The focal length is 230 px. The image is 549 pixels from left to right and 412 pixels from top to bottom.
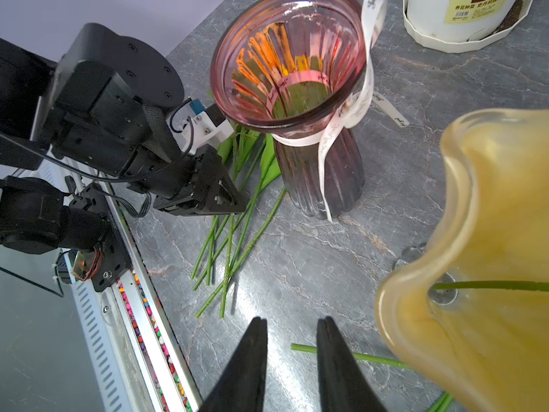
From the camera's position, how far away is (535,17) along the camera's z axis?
0.960ft

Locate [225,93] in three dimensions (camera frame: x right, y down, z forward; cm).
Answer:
(-3.0, -6.5, 14.5)

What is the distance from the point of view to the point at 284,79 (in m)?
0.175

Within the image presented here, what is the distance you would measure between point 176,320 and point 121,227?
0.647ft

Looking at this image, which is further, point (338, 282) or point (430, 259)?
point (338, 282)

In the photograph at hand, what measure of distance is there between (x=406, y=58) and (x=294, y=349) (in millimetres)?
417

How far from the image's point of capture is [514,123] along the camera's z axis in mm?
78

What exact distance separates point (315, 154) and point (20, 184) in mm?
399

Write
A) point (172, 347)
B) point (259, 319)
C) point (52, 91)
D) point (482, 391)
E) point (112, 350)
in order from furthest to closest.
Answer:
point (112, 350) > point (172, 347) > point (52, 91) > point (259, 319) > point (482, 391)

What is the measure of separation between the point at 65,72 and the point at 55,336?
44.3 centimetres

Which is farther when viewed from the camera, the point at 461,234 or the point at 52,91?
the point at 52,91

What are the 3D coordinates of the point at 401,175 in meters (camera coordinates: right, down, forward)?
(0.172, -0.039, 0.299)

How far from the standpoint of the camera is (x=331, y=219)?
0.285m

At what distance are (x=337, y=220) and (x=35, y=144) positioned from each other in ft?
0.988

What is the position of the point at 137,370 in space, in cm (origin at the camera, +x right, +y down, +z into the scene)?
(-19.8, 22.2, 35.5)

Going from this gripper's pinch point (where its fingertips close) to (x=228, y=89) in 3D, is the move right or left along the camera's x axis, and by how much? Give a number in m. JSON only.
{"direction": "left", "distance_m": 0.036}

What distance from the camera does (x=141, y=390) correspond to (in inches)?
13.57

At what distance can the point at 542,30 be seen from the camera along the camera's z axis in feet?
0.939

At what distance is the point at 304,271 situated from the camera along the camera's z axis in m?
0.310

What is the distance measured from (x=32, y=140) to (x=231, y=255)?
0.763 feet

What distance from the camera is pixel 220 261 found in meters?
0.354

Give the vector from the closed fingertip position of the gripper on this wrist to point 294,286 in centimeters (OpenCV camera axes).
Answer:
(2.1, 5.2, 21.3)

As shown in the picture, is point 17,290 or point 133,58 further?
point 17,290

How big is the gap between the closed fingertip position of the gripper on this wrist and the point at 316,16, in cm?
17.2

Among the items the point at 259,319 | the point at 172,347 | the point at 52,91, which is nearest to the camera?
the point at 259,319

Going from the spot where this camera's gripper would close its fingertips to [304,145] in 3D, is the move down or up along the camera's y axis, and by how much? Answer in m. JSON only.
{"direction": "up", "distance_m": 0.091}

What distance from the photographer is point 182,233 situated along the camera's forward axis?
39.0 cm
